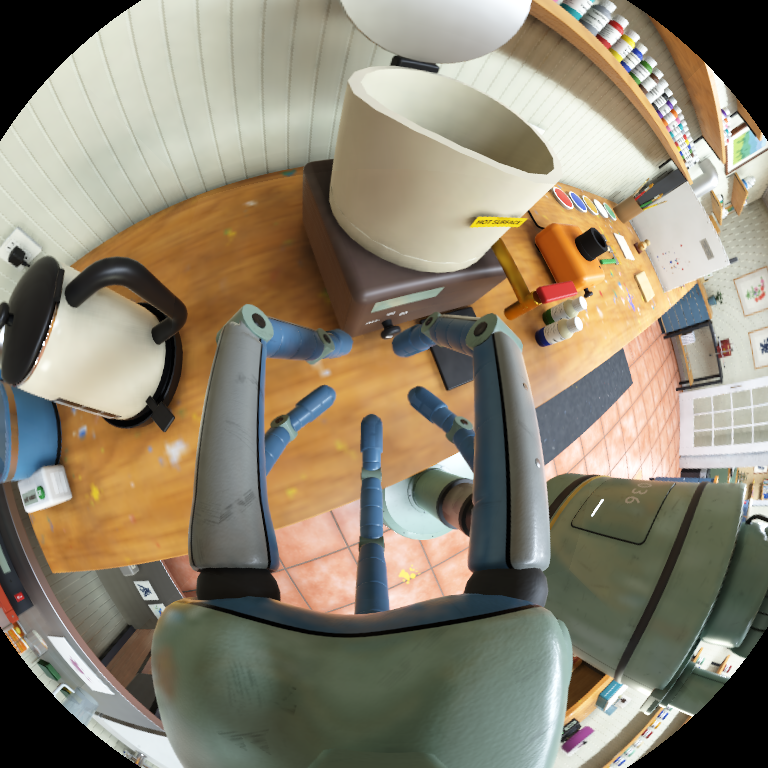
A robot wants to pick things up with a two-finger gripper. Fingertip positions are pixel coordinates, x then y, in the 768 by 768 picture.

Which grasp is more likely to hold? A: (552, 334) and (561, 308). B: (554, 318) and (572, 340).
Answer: B

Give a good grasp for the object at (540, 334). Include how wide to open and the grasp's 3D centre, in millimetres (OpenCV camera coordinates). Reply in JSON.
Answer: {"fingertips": [[558, 314], [570, 343]], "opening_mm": 54, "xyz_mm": [304, -93, 387]}

